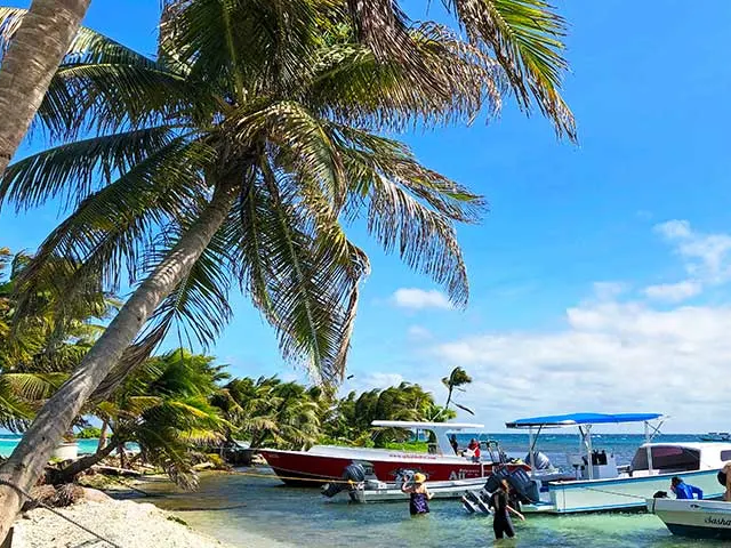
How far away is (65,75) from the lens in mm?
7564

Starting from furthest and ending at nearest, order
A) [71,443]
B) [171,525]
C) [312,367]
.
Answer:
1. [71,443]
2. [171,525]
3. [312,367]

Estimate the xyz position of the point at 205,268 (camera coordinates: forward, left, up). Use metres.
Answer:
(9.45, 2.18, 0.07)

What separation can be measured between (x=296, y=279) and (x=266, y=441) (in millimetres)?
34653

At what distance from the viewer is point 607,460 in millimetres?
21680

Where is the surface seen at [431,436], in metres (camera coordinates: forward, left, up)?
(31.71, -3.05, -7.54)

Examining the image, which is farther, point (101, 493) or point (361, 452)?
point (361, 452)

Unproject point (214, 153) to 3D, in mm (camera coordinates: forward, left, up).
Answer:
(8215, 1788, 1427)

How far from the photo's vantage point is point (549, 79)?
18.4 feet

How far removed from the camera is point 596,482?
19.7m

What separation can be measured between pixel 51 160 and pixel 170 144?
1354 mm

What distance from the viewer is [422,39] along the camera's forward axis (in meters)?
8.14

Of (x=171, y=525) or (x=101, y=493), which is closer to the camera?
(x=171, y=525)

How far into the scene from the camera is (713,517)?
15323 mm

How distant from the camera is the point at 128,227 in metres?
8.69

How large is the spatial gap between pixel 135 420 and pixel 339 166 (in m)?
14.6

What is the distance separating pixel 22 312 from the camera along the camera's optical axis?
28.5 ft

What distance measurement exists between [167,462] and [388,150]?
1466cm

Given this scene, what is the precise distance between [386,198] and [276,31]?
2279mm

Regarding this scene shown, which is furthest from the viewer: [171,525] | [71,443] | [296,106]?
[71,443]

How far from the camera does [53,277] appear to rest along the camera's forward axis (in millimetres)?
8358

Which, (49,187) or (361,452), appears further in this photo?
(361,452)

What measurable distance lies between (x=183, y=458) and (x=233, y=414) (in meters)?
20.2
